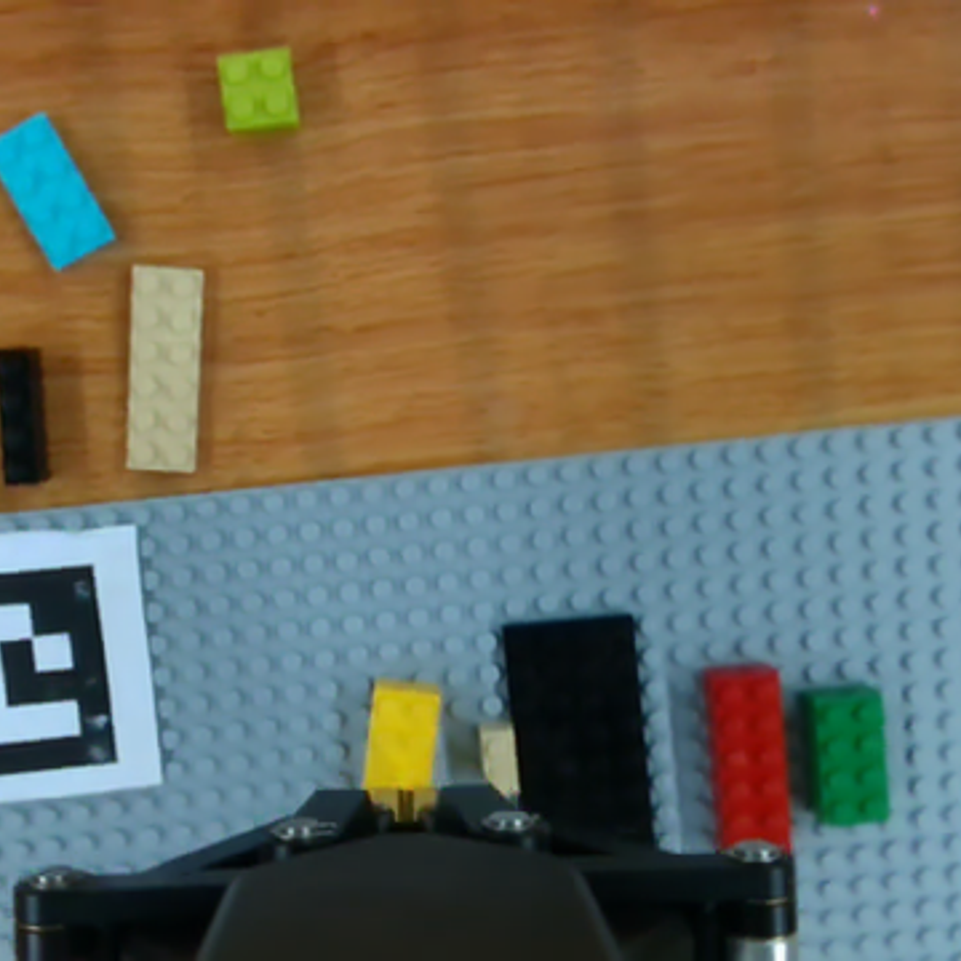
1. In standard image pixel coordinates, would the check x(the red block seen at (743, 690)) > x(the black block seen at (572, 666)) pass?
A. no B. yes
B. yes
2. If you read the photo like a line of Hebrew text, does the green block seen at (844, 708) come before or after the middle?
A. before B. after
A. before
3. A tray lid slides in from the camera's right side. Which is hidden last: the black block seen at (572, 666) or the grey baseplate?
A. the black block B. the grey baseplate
A. the black block
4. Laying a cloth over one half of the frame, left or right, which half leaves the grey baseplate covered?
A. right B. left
A. right
